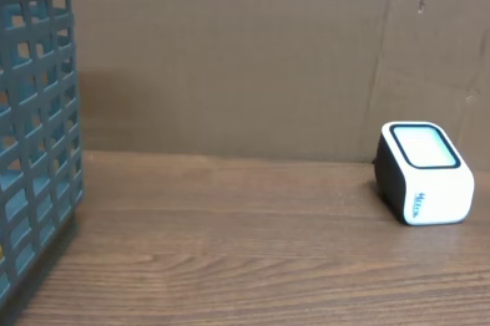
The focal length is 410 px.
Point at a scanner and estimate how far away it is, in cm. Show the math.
Position in the image: (424, 172)
Edges: (375, 173), (471, 173)
Size in the image = 471 - 375 = 96 px
Actual size ~ 11.5 cm
Distance from the camera = focal length * actual size / size in the image = 410 * 11.5 / 96 = 49.1 cm
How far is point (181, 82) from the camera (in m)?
0.570
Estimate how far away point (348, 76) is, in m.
0.572
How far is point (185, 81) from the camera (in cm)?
56.9
